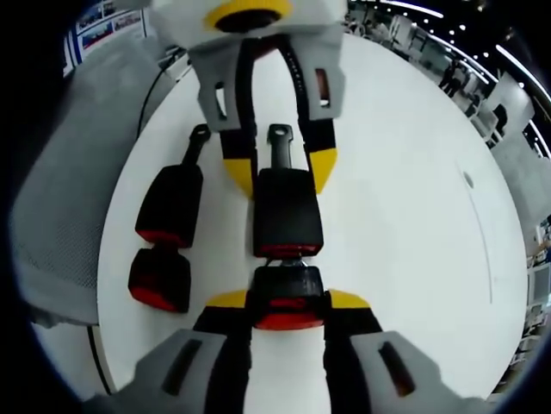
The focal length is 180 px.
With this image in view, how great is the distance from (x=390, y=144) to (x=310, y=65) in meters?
0.20

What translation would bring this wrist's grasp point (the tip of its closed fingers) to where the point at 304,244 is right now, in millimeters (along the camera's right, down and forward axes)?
(12, -39, -2)

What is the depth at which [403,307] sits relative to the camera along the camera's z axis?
131mm

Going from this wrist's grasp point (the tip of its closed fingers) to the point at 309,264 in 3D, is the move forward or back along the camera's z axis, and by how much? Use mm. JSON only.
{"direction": "forward", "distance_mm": 20}

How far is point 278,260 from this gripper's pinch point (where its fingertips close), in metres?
0.03

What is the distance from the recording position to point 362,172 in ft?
0.63

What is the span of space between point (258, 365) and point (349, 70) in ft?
1.90

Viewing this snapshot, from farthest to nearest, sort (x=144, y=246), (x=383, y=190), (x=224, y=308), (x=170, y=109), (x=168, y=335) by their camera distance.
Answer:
(x=170, y=109) > (x=383, y=190) > (x=144, y=246) > (x=168, y=335) > (x=224, y=308)

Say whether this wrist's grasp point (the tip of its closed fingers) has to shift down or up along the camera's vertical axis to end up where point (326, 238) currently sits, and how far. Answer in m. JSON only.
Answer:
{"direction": "up", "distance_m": 0.038}

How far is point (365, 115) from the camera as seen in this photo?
0.25 meters

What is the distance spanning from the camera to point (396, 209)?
0.17m

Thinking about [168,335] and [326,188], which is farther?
[326,188]

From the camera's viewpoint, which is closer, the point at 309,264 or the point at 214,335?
the point at 214,335

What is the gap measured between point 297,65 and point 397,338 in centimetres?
15.0

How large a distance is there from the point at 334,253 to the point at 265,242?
0.07 meters

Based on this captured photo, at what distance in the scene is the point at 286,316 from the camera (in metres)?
0.10

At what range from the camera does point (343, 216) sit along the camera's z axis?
0.17 meters

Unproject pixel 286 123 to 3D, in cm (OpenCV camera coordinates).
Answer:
(0.6, -11.3, 21.6)

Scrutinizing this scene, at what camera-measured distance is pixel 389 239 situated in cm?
16.0

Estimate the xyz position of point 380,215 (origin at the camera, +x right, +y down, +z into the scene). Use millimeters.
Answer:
(103, 4, 170)

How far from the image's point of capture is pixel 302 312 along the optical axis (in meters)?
0.11

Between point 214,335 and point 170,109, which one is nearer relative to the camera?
point 214,335

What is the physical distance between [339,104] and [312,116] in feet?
0.06

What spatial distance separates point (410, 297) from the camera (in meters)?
0.14

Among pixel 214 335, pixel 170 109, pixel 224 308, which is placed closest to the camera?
pixel 214 335

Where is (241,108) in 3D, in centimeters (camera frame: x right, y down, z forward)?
(-2.6, -6.8, 10.5)
